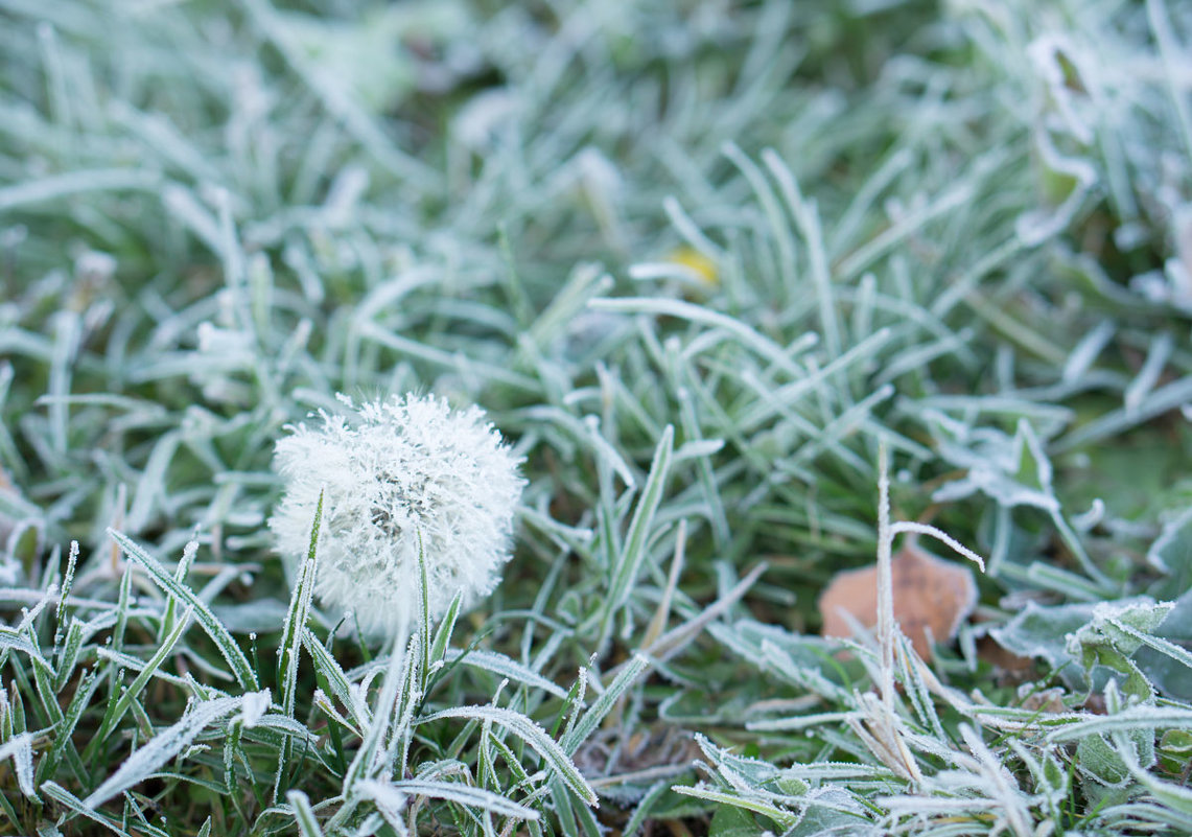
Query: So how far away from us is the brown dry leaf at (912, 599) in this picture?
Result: 0.221 m
